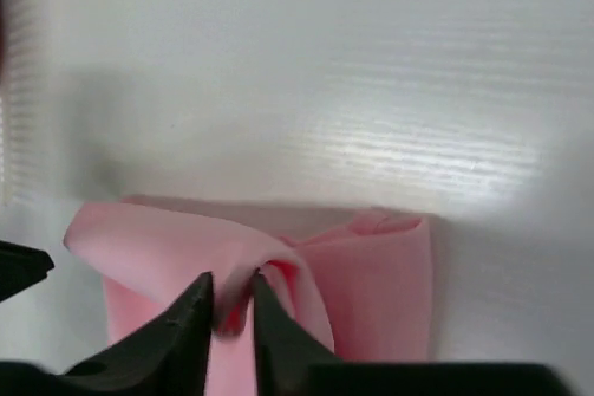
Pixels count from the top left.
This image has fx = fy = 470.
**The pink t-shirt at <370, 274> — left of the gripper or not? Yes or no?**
No

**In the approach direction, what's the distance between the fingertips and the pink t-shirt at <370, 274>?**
Around 0.9 in

